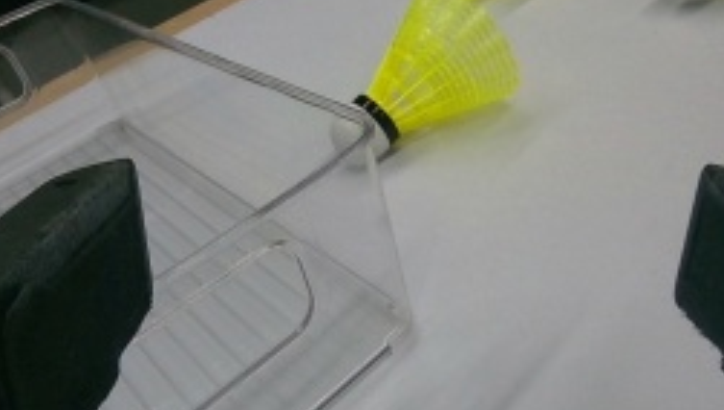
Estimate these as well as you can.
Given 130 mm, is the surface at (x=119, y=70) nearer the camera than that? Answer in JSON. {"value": false}
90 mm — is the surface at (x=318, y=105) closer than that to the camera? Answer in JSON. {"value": false}
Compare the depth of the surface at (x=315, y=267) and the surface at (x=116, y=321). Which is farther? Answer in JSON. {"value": "surface at (x=315, y=267)"}
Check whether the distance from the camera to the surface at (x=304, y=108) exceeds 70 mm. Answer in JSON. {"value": true}
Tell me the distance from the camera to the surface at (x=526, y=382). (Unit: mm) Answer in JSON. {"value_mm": 180}
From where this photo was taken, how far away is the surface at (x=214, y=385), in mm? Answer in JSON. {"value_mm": 202}
